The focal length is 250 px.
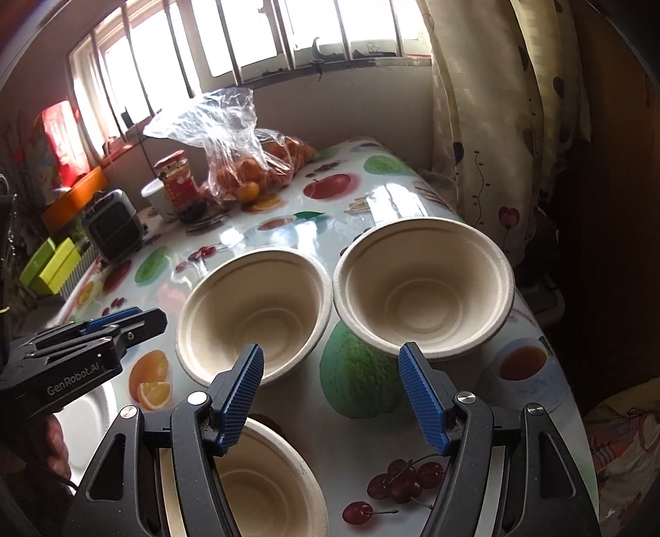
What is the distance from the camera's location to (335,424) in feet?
0.518

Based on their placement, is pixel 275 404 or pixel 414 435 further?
pixel 275 404

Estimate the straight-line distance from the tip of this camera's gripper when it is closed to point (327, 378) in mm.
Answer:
66

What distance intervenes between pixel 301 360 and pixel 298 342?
0.205 feet

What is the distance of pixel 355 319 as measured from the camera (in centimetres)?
16.3

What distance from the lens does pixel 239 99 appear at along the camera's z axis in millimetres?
388

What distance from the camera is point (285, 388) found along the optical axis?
0.183 m

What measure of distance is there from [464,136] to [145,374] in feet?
1.884

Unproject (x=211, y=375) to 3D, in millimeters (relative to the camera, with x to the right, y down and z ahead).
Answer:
(-83, 66, 157)

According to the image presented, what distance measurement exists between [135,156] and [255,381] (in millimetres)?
833

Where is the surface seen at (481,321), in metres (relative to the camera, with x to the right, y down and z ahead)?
(0.106, 0.028, 0.154)

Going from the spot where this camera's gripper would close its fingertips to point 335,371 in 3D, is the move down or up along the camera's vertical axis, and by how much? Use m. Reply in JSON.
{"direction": "down", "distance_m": 0.033}

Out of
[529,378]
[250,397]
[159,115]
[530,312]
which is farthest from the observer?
[159,115]

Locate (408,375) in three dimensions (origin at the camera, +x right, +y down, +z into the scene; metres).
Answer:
(0.034, 0.040, 0.099)

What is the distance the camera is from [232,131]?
1.331 ft

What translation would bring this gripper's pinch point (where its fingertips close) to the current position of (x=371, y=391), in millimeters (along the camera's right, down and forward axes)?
(29, 42, 39)

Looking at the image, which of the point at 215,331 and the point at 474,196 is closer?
the point at 215,331

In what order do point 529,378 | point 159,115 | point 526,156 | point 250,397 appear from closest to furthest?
point 250,397 < point 529,378 < point 526,156 < point 159,115

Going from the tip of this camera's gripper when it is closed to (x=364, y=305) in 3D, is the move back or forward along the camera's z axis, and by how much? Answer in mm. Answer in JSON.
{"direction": "forward", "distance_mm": 61}

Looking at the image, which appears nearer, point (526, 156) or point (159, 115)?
point (526, 156)

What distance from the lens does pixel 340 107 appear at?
522 millimetres

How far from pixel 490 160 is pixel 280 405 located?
464 millimetres

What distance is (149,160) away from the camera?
564 millimetres

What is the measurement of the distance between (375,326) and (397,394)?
0.176ft

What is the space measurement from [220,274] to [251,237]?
0.439 ft

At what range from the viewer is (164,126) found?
1.204 feet

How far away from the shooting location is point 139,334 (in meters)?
0.128
